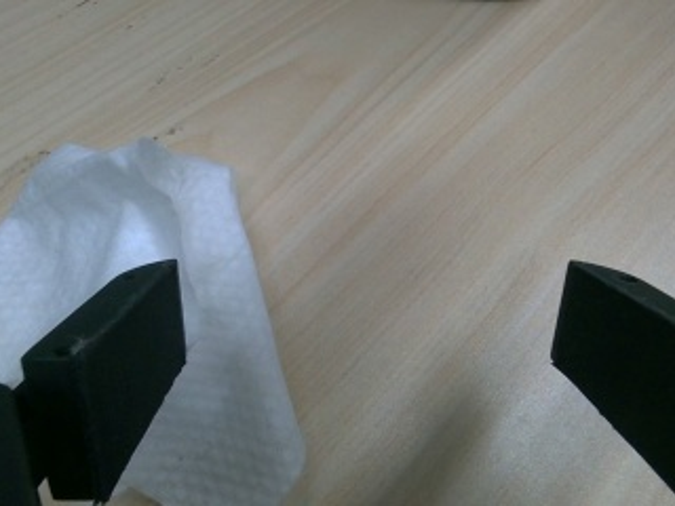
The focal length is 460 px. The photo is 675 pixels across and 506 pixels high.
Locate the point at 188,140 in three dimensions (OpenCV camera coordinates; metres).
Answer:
(-0.052, -0.039, 0.159)

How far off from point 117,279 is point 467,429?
0.094 m

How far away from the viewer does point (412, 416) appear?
0.403 feet

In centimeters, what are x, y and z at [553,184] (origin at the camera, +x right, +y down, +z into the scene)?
(7.3, -2.3, 15.5)

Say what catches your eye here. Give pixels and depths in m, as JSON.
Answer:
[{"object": "white paper towel", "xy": [228, 378], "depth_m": 0.117}]

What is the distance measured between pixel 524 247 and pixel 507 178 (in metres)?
0.026

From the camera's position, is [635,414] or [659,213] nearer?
[635,414]

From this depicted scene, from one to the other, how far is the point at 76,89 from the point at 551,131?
0.175 m

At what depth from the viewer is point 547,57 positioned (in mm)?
180

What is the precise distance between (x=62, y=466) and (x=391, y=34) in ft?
0.582

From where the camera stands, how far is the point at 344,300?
136 millimetres

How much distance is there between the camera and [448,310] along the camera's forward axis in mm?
135

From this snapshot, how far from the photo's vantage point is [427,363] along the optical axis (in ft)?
0.423

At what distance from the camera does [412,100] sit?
0.551 ft

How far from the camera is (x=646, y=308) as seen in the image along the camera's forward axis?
0.221ft

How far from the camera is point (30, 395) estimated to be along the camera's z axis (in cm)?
6.1

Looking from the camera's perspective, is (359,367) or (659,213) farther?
(659,213)

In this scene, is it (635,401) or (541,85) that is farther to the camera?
(541,85)
